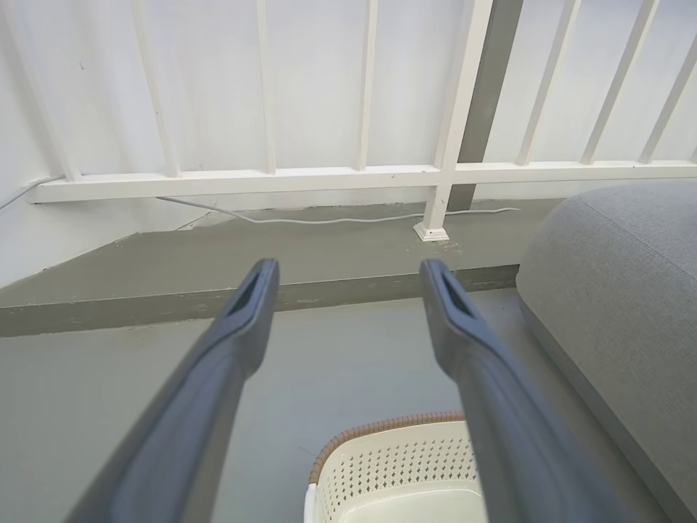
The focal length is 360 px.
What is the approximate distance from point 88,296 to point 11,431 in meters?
0.244

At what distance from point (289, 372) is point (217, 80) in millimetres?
677

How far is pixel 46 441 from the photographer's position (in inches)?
20.10

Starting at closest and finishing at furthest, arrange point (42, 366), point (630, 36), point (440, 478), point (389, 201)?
point (440, 478), point (42, 366), point (630, 36), point (389, 201)

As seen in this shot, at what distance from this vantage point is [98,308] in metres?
0.658

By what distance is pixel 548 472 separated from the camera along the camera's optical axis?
0.055 meters

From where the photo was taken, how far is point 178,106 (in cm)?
79.5

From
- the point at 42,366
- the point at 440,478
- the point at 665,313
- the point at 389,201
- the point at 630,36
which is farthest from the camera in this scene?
the point at 389,201

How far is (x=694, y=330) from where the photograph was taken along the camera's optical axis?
15.84 inches

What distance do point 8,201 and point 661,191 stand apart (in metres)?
1.106

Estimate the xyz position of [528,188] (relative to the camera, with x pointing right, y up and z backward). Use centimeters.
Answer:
(55.7, 22.7, -110.4)

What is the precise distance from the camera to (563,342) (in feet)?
1.918

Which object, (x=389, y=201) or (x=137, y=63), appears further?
(x=389, y=201)

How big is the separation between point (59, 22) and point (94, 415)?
66.3 cm

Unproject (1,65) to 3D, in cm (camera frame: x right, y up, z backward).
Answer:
(-55.5, 31.4, -50.8)

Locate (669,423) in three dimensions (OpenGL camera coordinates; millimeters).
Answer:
(386, -196, -426)

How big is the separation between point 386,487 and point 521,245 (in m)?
0.653

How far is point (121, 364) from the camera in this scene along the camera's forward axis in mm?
629

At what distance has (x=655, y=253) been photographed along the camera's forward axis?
460 mm

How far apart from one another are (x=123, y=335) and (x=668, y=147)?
150.0 cm

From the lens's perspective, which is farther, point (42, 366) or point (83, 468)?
point (42, 366)

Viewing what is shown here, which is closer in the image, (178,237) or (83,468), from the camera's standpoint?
(83,468)

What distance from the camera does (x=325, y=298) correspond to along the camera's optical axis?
764 millimetres
